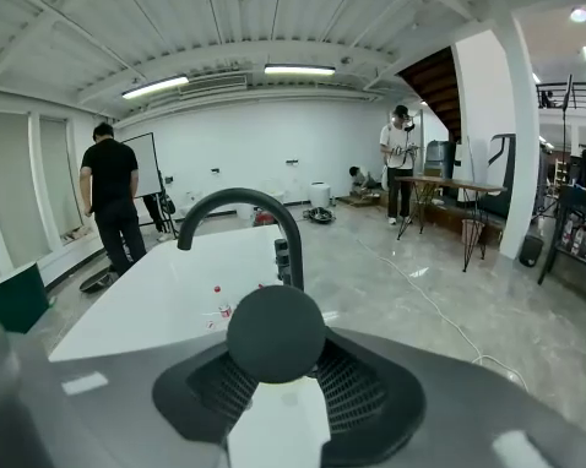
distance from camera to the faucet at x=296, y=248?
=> around 0.32 metres
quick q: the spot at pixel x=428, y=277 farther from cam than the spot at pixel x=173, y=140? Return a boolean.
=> false
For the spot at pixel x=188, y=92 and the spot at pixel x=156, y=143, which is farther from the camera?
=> the spot at pixel x=156, y=143
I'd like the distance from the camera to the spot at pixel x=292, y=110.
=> around 3.91 metres
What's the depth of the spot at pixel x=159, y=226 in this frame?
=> around 3.08 metres
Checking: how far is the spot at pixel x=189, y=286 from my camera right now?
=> around 1.02 metres
